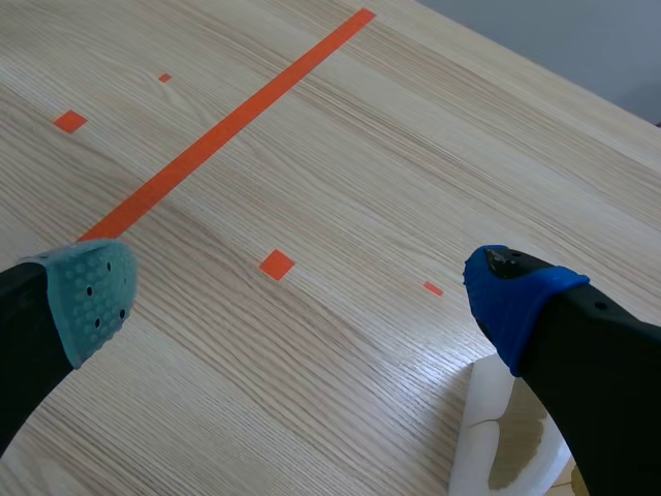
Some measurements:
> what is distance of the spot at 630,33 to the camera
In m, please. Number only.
1.085
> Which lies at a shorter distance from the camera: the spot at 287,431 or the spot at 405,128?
spot at 287,431
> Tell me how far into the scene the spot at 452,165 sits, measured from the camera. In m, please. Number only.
0.363
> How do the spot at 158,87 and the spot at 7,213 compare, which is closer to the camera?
spot at 7,213
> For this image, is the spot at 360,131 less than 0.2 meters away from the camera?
no
